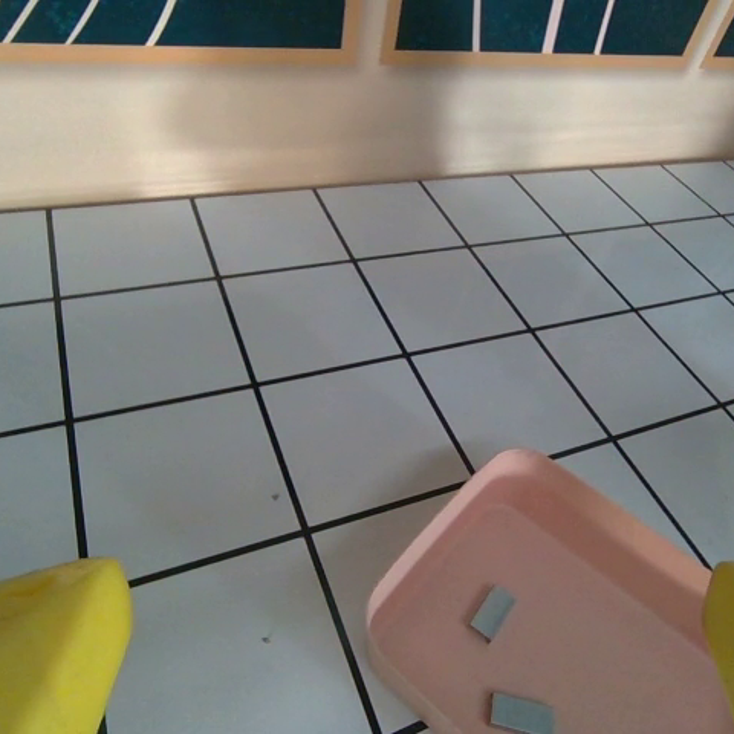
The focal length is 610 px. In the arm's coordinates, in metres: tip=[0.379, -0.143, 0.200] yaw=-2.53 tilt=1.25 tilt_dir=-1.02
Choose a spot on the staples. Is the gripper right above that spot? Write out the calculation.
Staples: pixel (493, 612)
Going straight down, the gripper lands: below the picture
Gap right in the picture: about 0.073 m
Gap up in the picture: about 0.080 m
Picture right, in the arm's axes = (cos(yaw), sin(yaw)) = (cos(-2.53), sin(-2.53)) = (-0.819, -0.574)
Picture up, in the arm's axes = (-sin(yaw), cos(yaw)) = (0.574, -0.819)
Move = gap right * picture right + gap up * picture up = 0.073 * (-0.819, -0.574) + 0.080 * (0.574, -0.819) = (-0.014, -0.107) m
Goal = tip + move = (0.379, -0.143) + (-0.014, -0.107) = (0.365, -0.250) m
Distance to move = sqrt((-0.014)^2 + (-0.107)^2) = 0.108 m
Lined up (within 0.02 m)? 0.108 >= 0.02, so no
